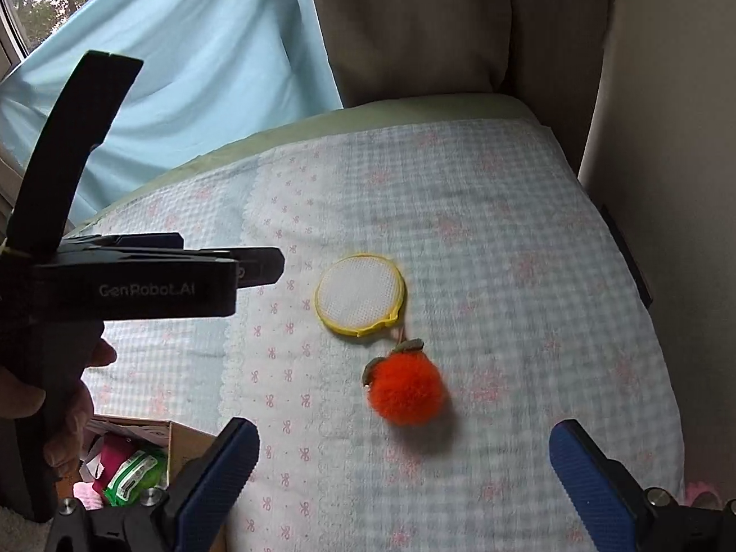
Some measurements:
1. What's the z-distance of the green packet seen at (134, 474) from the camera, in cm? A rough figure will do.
30 centimetres
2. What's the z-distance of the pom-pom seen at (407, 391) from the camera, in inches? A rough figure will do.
12 inches
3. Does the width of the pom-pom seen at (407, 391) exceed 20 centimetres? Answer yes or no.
no
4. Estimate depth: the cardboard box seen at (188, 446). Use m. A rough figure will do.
0.29 metres
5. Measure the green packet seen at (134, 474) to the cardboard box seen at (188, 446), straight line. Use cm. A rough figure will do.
12 centimetres
